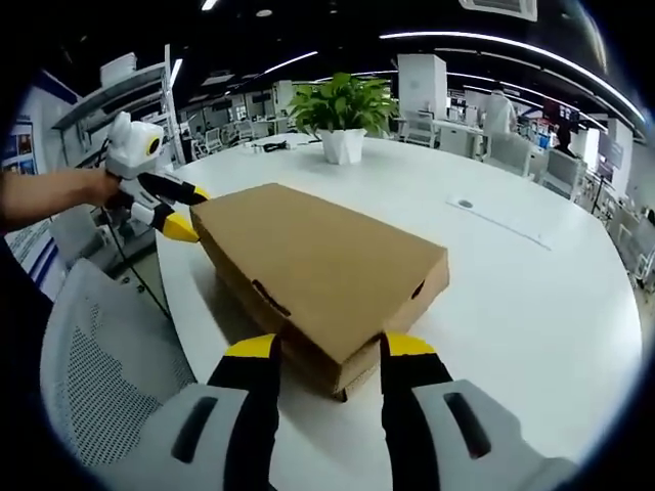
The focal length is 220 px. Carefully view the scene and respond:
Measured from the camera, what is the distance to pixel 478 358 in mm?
171

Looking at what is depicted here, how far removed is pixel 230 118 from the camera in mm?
5484

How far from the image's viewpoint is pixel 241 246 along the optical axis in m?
0.168

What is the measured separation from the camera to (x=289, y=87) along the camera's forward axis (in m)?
5.533

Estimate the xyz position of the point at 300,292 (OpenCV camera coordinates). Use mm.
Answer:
(-17, 30, 128)

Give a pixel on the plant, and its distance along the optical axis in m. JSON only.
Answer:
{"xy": [343, 107], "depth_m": 0.538}

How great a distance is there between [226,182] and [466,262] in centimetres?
76.6

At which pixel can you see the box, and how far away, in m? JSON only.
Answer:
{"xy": [317, 266], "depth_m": 0.146}

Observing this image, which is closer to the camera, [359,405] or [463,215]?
[359,405]

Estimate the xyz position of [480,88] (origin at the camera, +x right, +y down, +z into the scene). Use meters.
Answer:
(4.351, -4.415, 3.809)

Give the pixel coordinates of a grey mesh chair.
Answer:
[102, 378]

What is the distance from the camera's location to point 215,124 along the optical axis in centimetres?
534.8

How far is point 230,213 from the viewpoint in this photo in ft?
0.739

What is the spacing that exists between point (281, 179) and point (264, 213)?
477 mm

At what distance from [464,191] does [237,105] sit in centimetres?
728.5

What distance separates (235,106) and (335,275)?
24.377 feet

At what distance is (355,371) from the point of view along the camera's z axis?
0.336 feet

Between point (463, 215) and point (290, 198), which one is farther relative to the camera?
point (463, 215)

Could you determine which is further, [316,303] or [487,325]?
[487,325]

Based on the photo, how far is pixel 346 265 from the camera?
14.5cm
